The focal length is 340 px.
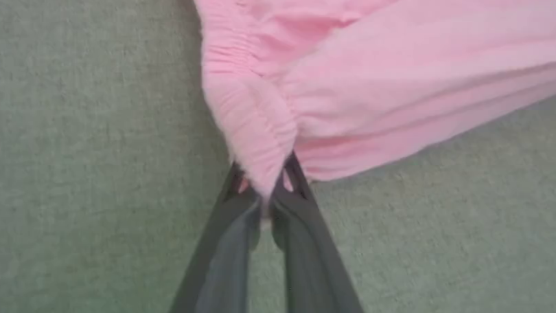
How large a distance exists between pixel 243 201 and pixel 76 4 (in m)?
0.14

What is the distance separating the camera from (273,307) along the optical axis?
0.12 meters

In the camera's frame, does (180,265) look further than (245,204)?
Yes

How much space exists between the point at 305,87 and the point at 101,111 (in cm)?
8.4

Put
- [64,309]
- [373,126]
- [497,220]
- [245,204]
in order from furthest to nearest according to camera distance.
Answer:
1. [497,220]
2. [373,126]
3. [64,309]
4. [245,204]

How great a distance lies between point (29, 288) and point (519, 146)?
0.749 ft

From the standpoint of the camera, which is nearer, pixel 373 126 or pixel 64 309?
pixel 64 309

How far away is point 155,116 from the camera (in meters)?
0.14

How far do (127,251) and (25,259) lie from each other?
0.110ft

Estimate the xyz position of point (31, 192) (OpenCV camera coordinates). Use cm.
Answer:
(-8.9, 1.3, 11.6)

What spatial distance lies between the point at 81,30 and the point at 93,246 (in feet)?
0.32

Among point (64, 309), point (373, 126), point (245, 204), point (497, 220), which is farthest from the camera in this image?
point (497, 220)

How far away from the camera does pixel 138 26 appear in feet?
0.49

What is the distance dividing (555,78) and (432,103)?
90mm

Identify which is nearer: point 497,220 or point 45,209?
point 45,209

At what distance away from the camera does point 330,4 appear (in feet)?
0.53

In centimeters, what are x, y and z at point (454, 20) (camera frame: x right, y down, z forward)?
(8.5, -6.6, 16.3)

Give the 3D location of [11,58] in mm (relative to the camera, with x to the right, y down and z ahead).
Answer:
(-113, -41, 130)

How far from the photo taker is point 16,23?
0.14 meters

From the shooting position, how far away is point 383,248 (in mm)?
144

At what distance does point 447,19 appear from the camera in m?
0.16

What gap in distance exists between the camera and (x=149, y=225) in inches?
4.86

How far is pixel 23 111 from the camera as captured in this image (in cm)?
12.4
